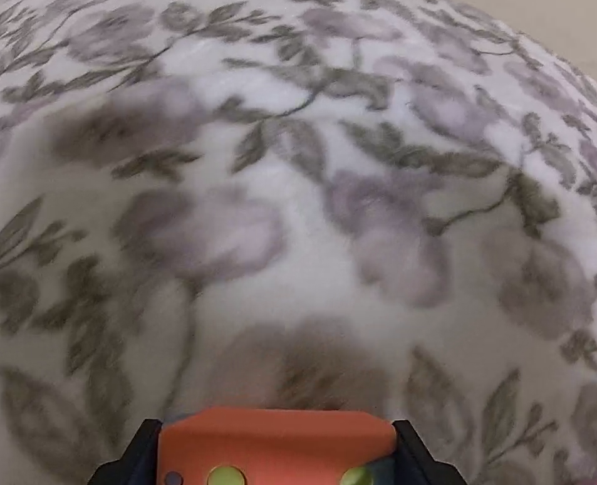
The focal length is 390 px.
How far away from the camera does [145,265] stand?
133 millimetres

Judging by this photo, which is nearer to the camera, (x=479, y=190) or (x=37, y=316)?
(x=37, y=316)

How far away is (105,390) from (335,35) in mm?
228

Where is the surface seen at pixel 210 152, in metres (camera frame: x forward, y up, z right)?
(0.160, 0.040, -0.037)

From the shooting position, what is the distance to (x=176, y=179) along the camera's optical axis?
15.1cm

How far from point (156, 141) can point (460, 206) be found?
0.452 ft

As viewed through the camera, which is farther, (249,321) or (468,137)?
(468,137)

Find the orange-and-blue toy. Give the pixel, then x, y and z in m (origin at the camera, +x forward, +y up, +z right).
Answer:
(272, 480), at (0.084, -0.060, -0.006)

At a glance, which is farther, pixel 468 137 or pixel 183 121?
pixel 468 137

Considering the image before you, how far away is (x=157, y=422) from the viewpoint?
0.10 m

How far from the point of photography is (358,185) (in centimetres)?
16.2

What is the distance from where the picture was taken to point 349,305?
0.14 m

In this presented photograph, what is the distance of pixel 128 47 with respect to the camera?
7.69 inches

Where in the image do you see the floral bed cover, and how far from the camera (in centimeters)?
(213, 180), 15.3 centimeters

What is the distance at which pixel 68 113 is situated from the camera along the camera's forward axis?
16.5 cm

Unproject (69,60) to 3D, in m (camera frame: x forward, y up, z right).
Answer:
(0.188, 0.121, -0.134)

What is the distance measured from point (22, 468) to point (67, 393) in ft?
0.11

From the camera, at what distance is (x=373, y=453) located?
0.09 meters

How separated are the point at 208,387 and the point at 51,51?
236 mm
